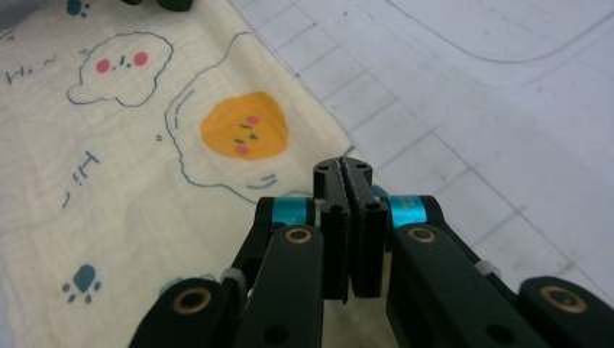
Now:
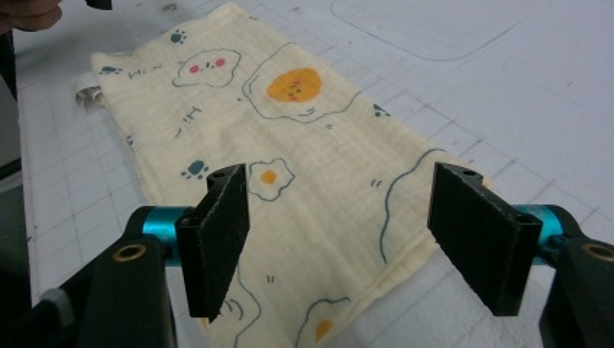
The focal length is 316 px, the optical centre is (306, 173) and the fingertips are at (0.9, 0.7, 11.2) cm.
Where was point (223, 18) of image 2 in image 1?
out of view
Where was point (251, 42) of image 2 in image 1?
[192, 28]
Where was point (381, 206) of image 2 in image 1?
out of view
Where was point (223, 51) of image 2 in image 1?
[148, 38]
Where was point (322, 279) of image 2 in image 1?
out of view
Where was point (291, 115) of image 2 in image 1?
[235, 185]
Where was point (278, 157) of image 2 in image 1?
[206, 272]
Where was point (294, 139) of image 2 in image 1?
[236, 241]
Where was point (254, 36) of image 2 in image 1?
[197, 16]
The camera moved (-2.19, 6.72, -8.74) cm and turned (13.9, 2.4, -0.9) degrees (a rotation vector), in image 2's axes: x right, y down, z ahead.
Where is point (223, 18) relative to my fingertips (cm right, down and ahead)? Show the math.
Match in image 1: out of view, so can't triangulate
Estimated depth ≈ 28.1 cm
Right of the camera = (x − centre x) × depth / focal length = (223 − 306) × 28.1 / 316 = -7.4 cm
Down from the camera = (y − centre y) × depth / focal length = (18 − 173) × 28.1 / 316 = -13.8 cm
Offset = (right, down, depth) − fingertips = (-7.4, -13.8, 28.1) − (0.9, 0.7, 11.2) = (-8.3, -14.5, 16.9) cm
Would the fingertips close on that exact spot? no
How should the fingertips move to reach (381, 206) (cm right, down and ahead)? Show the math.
Match in image 1: out of view, so can't triangulate
Estimated depth ≈ 15.0 cm
Right of the camera = (x − centre x) × depth / focal length = (381 − 306) × 15.0 / 316 = 3.6 cm
Down from the camera = (y − centre y) × depth / focal length = (206 − 173) × 15.0 / 316 = 1.6 cm
Offset = (right, down, depth) − fingertips = (3.6, 1.6, 15.0) − (0.9, 0.7, 11.2) = (2.7, 0.9, 3.8) cm
Would the fingertips close on that exact spot? no
